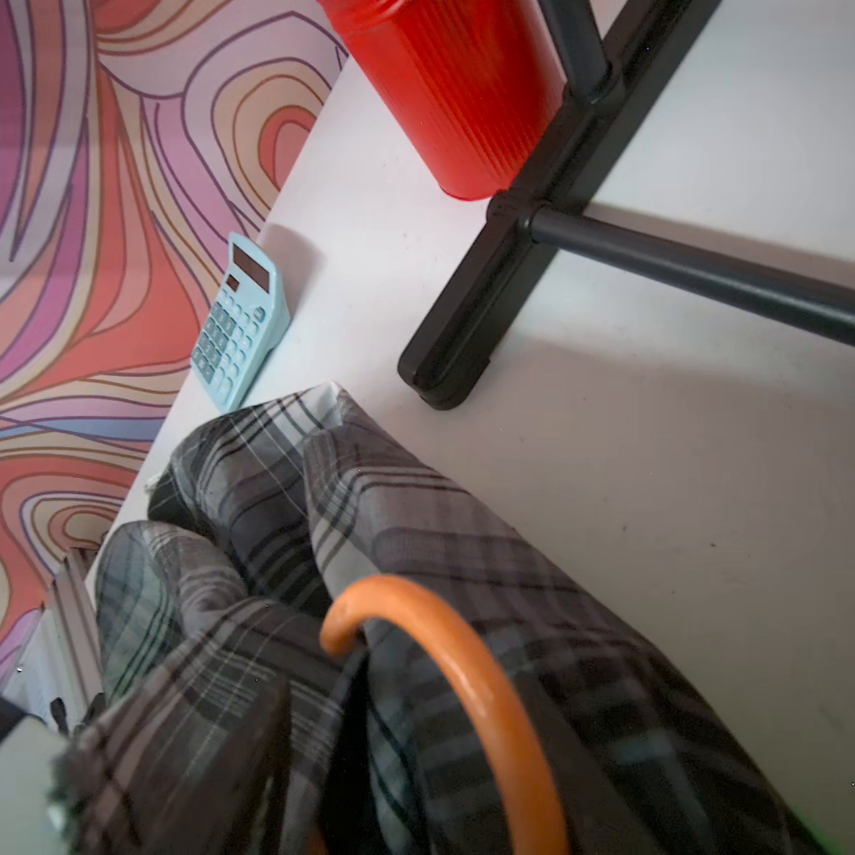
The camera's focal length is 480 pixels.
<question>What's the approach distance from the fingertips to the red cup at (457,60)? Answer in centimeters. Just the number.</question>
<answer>27</answer>
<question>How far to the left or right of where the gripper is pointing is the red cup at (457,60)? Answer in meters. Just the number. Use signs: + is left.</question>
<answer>-0.03</answer>
